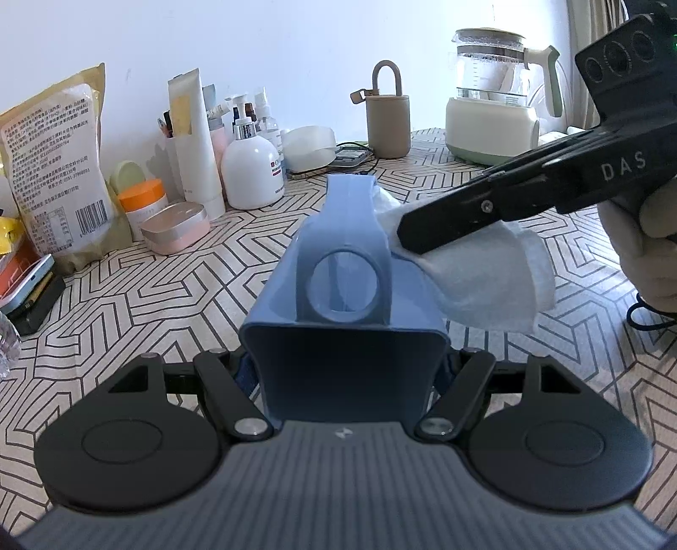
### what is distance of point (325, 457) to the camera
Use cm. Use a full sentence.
Relative to the camera, point (325, 457) sits at a depth of 4.9 cm.

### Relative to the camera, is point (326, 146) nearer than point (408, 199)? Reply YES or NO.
NO

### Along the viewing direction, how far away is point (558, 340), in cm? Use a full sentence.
Looking through the camera, point (558, 340) is about 15.8 cm away.

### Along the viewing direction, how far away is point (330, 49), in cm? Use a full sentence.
The distance between the camera and point (330, 49) comes out to 50.4 cm.

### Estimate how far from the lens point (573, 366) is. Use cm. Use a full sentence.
In this image, the depth of point (573, 366) is roughly 14.0 cm.

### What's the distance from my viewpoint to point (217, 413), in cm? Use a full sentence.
From where the picture was taken, point (217, 413) is about 6.3 cm away.

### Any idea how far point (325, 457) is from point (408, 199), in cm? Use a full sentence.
A straight line from point (325, 457) to point (408, 199) would be 32.8 cm long.

